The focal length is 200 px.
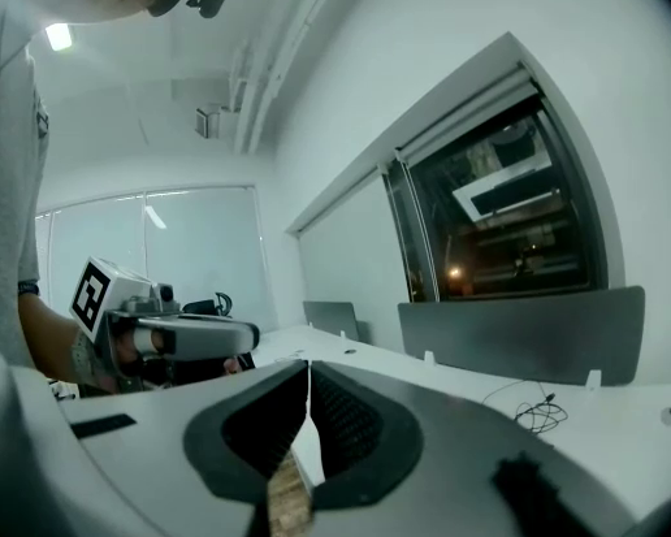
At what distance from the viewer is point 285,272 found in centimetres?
203.3

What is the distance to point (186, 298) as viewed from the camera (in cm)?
151.3

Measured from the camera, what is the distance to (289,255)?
6.835 feet

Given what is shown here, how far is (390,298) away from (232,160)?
2.196 m

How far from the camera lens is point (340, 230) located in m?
1.477

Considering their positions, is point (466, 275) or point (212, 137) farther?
point (212, 137)

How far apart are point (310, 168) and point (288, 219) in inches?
25.68

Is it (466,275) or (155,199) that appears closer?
(466,275)

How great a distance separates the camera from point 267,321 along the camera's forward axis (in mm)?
1870

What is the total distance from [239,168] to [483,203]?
2269mm

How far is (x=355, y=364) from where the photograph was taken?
867mm

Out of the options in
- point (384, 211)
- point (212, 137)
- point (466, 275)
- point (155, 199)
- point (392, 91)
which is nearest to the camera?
point (392, 91)

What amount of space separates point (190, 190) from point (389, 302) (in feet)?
7.046

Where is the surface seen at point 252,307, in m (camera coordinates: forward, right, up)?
(1.822, -0.815, -0.395)

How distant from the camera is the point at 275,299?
1932 mm

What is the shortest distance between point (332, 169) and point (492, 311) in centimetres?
113.0

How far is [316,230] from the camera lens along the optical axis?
177.6 centimetres

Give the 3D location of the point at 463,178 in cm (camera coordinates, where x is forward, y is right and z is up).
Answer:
(81.6, 62.1, 41.9)

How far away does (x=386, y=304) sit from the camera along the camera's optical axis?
3.805 feet

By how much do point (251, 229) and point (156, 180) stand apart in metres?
1.202

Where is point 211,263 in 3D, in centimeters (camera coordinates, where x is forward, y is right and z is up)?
(167.5, -120.1, 4.5)

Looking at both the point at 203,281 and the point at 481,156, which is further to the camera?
the point at 203,281

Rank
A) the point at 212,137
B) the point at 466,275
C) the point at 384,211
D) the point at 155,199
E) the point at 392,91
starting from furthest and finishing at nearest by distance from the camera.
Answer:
the point at 212,137 → the point at 155,199 → the point at 384,211 → the point at 466,275 → the point at 392,91
